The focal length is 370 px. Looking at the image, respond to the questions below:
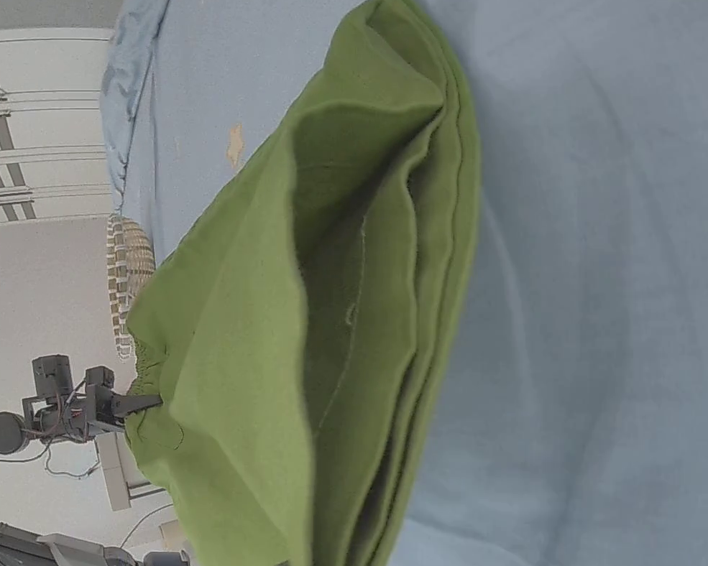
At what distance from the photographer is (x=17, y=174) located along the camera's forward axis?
4.956 ft

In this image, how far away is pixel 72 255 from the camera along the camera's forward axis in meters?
2.22

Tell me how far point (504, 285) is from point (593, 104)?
2.29 inches

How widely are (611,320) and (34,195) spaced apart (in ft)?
8.41

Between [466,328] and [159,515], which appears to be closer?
[466,328]

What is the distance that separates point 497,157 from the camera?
11.6cm

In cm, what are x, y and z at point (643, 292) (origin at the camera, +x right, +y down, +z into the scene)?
(7.3, -0.1, 8.2)

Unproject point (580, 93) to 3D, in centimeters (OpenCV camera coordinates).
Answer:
(6.2, -5.5, 9.4)

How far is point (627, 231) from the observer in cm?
8.6

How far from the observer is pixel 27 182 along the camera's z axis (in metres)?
1.60

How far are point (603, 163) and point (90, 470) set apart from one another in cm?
387.9

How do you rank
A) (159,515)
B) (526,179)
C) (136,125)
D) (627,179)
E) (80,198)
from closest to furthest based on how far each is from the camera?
1. (627,179)
2. (526,179)
3. (136,125)
4. (80,198)
5. (159,515)

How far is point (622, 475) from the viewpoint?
0.265 ft

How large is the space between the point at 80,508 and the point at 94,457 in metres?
0.54

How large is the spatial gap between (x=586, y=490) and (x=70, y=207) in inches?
107.56

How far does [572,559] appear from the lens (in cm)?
8.6

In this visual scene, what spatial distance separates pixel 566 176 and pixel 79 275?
298.8 centimetres

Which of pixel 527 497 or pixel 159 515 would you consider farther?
pixel 159 515

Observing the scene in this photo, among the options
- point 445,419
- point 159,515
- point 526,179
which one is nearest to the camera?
point 526,179

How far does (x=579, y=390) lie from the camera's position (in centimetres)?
9.4

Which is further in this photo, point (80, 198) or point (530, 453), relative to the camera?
point (80, 198)

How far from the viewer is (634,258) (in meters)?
0.09

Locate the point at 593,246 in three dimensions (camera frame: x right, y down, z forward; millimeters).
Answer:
(64, -12, 93)
